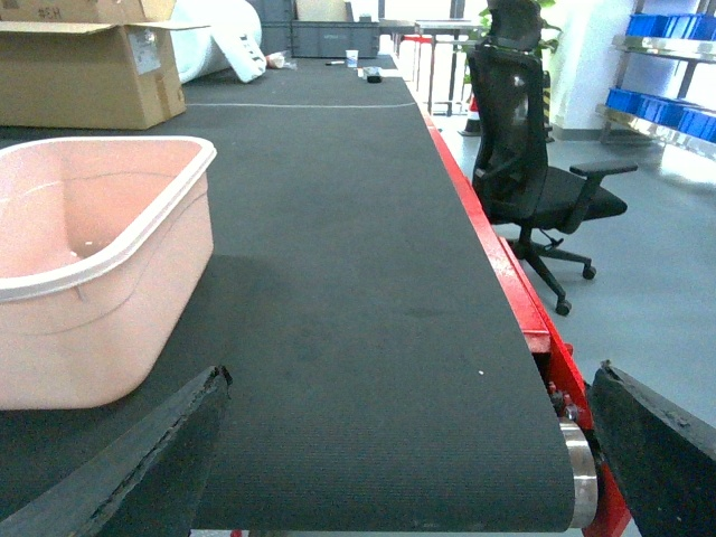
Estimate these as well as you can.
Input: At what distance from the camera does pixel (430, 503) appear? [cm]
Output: 33
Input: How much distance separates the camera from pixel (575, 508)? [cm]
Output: 34
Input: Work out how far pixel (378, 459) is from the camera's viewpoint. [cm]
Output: 35
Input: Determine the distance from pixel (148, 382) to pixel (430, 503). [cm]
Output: 26
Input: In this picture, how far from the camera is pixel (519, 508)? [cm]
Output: 33
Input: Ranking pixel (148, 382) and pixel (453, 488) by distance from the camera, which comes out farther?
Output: pixel (148, 382)
